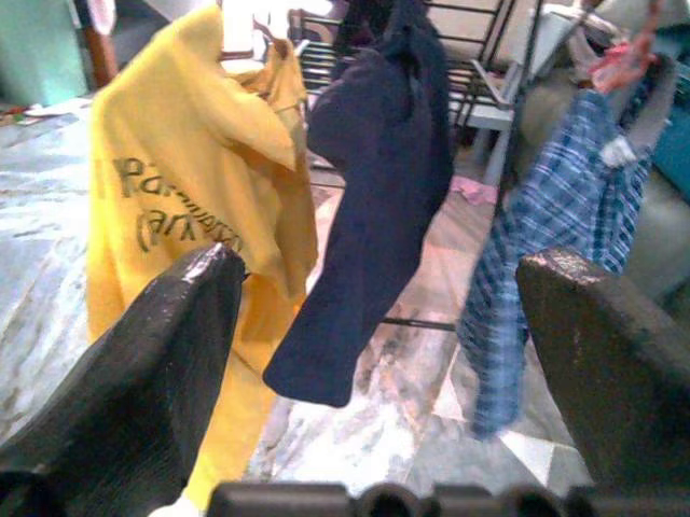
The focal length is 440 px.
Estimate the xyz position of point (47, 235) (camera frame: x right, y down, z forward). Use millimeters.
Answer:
(-827, -53, 1201)

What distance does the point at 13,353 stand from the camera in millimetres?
895

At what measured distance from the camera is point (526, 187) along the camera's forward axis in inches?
17.70

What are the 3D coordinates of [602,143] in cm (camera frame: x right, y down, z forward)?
(25.4, -11.0, 43.1)

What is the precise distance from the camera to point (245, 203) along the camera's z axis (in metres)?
0.399

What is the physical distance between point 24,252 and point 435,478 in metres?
1.141

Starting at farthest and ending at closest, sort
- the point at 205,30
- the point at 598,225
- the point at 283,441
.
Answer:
1. the point at 283,441
2. the point at 598,225
3. the point at 205,30

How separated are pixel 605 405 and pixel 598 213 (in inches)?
18.75

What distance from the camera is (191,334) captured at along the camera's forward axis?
0.233 feet

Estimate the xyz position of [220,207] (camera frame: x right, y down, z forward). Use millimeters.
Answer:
(-111, -42, 384)

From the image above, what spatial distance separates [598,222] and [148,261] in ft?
1.515

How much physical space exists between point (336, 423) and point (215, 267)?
32.31 inches

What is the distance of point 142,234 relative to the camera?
0.344 meters

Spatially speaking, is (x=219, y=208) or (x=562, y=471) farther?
(x=562, y=471)

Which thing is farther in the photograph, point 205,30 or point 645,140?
point 645,140

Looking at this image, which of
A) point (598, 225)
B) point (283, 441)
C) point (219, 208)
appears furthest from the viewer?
point (283, 441)

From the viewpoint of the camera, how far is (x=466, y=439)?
838 millimetres

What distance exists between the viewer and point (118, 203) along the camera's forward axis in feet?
1.078

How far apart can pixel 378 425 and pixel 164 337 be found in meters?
0.845

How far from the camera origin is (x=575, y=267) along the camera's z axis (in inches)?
3.33

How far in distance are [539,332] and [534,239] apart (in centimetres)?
40.1

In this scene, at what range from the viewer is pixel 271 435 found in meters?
0.811
